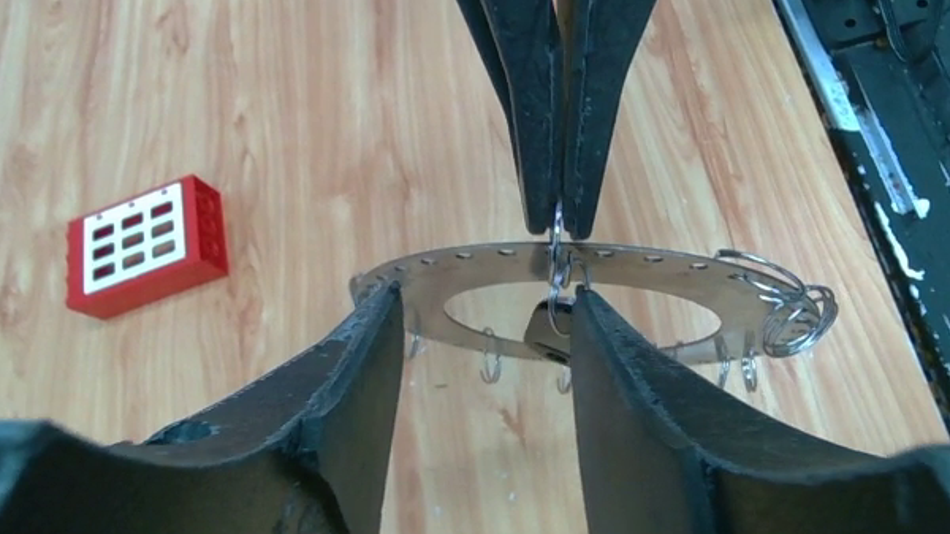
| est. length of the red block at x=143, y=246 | 10.3 cm |
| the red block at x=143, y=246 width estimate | 6.9 cm |
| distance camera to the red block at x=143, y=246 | 43.1 cm |
